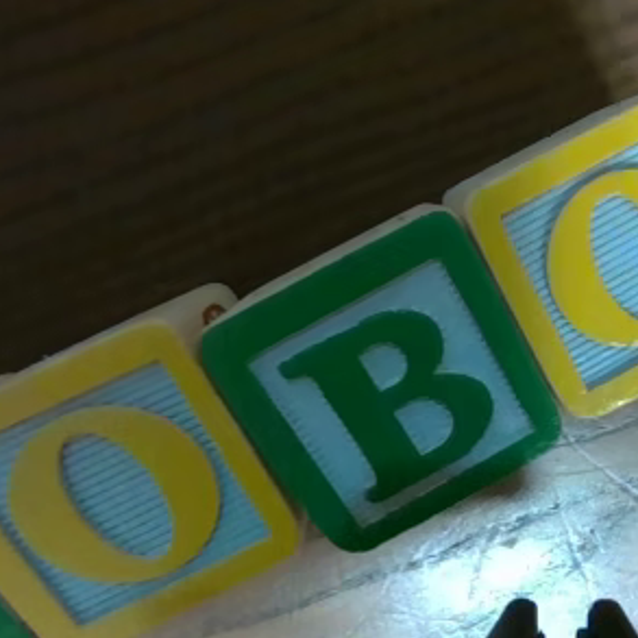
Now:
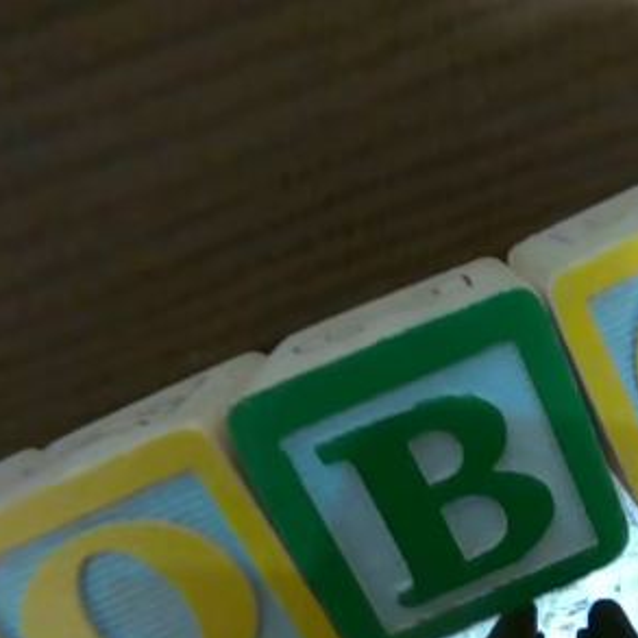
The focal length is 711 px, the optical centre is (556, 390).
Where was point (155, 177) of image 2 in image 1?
[120, 122]
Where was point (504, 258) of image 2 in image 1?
[439, 201]
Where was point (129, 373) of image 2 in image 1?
[100, 304]
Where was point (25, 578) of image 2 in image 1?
[11, 459]
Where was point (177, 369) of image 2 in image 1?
[144, 300]
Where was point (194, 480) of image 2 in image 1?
[161, 372]
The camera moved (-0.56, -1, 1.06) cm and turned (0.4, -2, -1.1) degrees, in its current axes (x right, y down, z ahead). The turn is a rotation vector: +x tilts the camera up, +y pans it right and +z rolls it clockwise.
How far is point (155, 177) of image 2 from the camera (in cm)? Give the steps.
In image 1: (120, 122)
Lens distortion: small
With the camera's turn undone = (120, 122) rotated by (-0.4, 2, 1.1) degrees = (160, 125)
Parallax in y = 125 - 177 = -52 px
Pixels from centre = 125 - 390 = -265 px
Depth = (focal length * move down - pixels from centre * move ahead) / parallax = (711 * (-1) - (-265) * 1.06) / (-52) = (-711 - (-280.9)) / (-52) = -430.1 / (-52) = 8.3 cm
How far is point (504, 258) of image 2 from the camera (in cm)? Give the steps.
In image 1: (439, 201)
Lens distortion: small
With the camera's turn undone = (439, 201) rotated by (-0.4, 2, 1.1) degrees = (468, 205)
Parallax in y = 205 - 258 = -53 px
Pixels from centre = 205 - 390 = -185 px
Depth = (focal length * move down - pixels from centre * move ahead) / parallax = (711 * (-1) - (-185) * 1.06) / (-53) = (-711 - (-196.1)) / (-53) = -514.9 / (-53) = 9.7 cm
